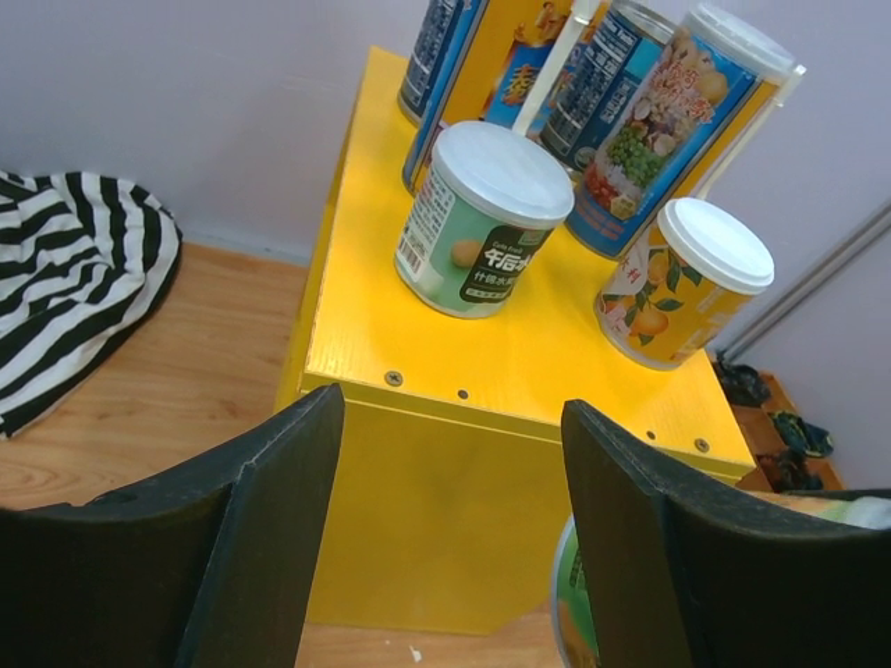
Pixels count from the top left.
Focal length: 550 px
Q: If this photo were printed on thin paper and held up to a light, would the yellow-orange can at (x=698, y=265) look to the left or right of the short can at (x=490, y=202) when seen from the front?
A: right
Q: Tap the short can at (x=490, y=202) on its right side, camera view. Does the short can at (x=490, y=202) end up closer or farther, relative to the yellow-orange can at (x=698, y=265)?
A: farther
